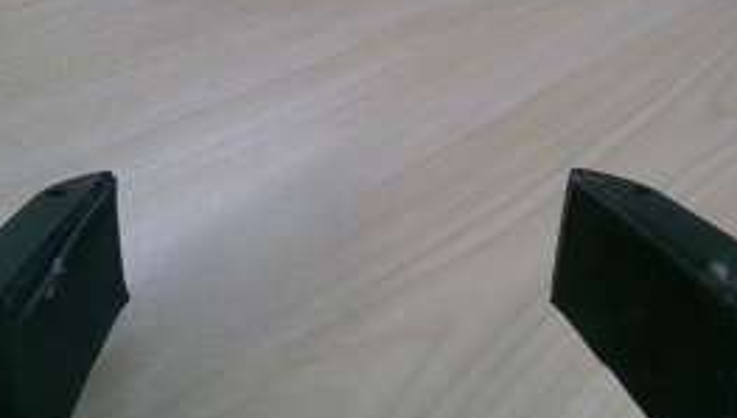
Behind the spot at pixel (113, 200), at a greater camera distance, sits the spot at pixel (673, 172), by five inches.
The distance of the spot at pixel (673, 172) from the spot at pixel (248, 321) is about six inches.
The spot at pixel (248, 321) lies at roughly five inches from the camera.
